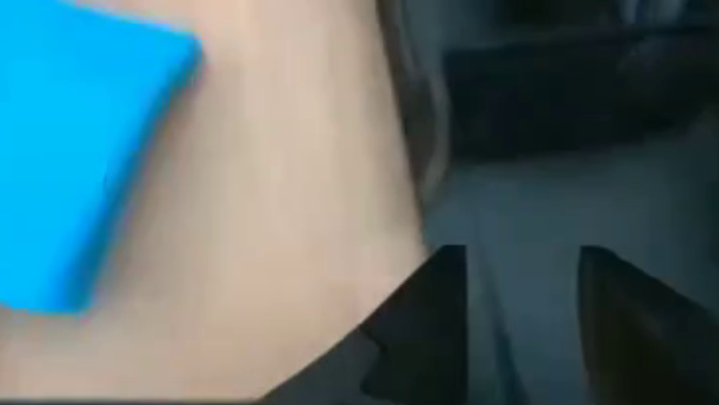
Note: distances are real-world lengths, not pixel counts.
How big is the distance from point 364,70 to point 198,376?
0.09 m

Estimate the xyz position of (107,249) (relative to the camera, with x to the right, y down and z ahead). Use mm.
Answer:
(-59, 11, 163)

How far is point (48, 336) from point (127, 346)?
17 millimetres

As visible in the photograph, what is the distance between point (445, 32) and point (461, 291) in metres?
0.11

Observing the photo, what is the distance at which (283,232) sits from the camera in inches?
6.57

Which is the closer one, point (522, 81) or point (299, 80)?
point (522, 81)

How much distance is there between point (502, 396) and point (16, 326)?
0.11 metres

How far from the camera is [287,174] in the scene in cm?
17.0

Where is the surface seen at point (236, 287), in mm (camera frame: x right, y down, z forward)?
(-29, 20, 164)

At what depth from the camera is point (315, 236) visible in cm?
16.7

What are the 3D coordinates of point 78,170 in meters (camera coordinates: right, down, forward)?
(-0.060, -0.007, 0.148)

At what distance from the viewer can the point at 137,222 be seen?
16.5cm

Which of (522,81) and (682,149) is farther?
(682,149)

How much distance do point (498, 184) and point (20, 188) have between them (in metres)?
0.11

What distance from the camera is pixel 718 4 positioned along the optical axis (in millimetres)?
136

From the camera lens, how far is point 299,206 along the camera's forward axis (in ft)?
0.55

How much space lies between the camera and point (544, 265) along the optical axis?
165 mm

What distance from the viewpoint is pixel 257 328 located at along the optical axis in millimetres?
162

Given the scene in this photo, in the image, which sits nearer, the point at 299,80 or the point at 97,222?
the point at 97,222

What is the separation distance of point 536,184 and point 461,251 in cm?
7.8

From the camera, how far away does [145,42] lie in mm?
162
